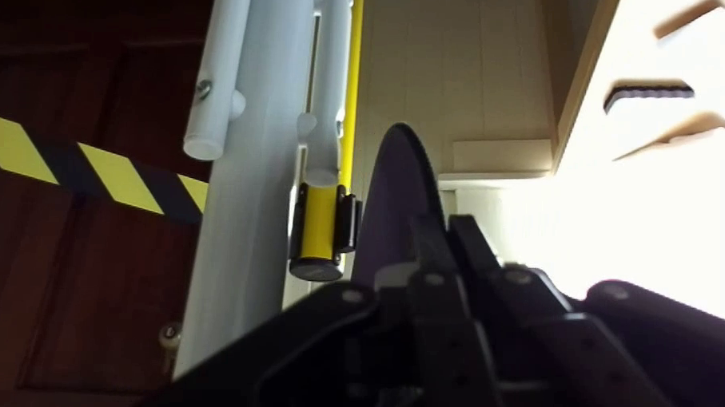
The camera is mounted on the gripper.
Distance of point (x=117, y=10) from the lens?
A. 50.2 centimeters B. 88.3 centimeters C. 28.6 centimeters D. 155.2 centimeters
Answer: D
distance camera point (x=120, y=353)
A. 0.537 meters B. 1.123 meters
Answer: B
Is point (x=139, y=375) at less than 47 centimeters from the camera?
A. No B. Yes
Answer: A
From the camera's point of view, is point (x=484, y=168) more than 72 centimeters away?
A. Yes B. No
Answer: A
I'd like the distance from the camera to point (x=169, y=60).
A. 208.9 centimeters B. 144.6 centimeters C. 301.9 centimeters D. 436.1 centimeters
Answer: B
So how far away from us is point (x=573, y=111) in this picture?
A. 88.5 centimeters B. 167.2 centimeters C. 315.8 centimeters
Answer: A
